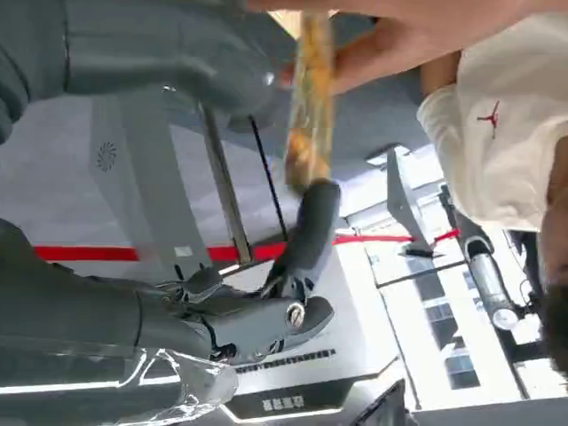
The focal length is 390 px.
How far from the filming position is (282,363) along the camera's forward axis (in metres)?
5.89

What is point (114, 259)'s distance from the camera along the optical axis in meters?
0.98

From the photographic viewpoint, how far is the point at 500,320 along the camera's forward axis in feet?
5.33

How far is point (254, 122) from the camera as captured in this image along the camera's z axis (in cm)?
237.9
